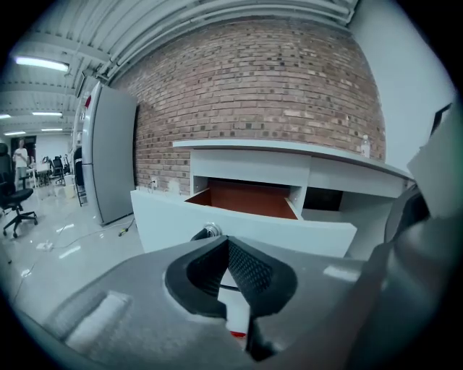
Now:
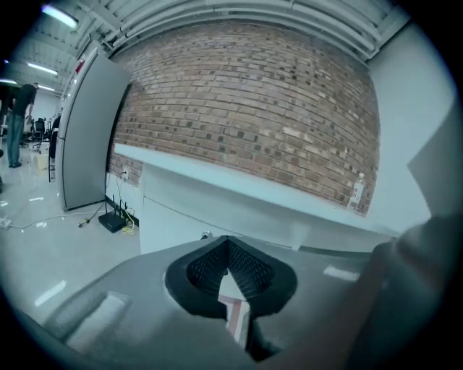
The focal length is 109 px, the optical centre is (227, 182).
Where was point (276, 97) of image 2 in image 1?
[271, 86]
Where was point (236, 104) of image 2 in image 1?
[238, 101]
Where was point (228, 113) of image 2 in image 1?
[234, 110]
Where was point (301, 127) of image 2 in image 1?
[300, 107]
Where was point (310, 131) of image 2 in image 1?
[309, 108]
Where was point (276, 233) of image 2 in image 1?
[287, 177]
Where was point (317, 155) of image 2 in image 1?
[321, 127]
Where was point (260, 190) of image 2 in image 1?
[266, 143]
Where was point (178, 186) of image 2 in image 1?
[219, 161]
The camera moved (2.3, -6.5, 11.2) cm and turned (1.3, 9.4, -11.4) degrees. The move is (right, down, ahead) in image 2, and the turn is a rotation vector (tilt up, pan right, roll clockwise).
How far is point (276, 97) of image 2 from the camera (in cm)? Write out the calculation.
Same point in image 1: (271, 86)
Lens distortion: too large to triangulate
Estimated depth ≈ 60.6 cm
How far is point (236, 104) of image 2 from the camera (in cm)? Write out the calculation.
Same point in image 1: (238, 101)
Lens distortion: too large to triangulate
Estimated depth ≈ 65.3 cm
